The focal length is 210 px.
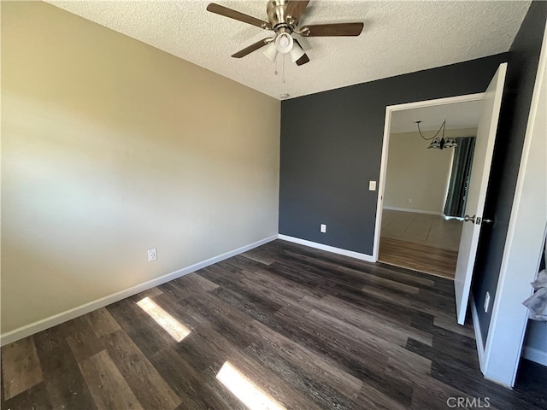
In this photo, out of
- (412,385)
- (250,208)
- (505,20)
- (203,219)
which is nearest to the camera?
(412,385)

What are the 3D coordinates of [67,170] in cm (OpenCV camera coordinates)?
(-162, -27, 167)

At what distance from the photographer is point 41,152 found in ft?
5.10

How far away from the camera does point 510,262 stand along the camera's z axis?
121cm

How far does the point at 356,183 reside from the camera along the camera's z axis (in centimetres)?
302

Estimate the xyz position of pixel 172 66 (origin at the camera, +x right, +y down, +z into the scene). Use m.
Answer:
(-1.05, -1.43, 2.18)

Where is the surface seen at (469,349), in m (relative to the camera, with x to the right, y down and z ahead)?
(1.43, 1.05, 1.54)

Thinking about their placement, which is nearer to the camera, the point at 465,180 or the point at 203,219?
the point at 203,219

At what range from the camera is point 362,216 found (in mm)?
3004

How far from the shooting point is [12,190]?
1.47m

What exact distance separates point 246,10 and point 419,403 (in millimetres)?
2791

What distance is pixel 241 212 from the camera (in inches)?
126

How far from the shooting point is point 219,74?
260cm

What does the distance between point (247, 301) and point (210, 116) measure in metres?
2.16

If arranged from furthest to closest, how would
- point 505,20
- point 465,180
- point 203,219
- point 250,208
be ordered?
point 465,180
point 250,208
point 203,219
point 505,20

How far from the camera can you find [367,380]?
1300mm

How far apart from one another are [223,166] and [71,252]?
5.67 feet

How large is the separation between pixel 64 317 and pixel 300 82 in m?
3.47

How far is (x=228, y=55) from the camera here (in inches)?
85.9

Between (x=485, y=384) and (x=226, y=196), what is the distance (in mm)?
2814

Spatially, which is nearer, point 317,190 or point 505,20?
point 505,20

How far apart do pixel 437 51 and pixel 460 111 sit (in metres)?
2.54
